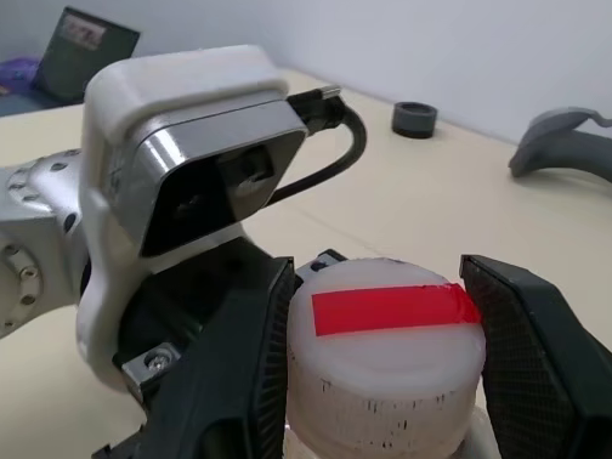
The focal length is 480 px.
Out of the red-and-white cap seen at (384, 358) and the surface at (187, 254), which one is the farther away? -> The surface at (187, 254).
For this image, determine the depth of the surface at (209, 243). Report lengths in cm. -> 16.8 cm.
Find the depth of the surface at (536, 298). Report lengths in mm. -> 75 mm.
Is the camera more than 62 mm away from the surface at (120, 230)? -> Yes.
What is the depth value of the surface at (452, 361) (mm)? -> 81 mm.
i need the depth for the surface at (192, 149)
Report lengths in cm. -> 10.4 cm.
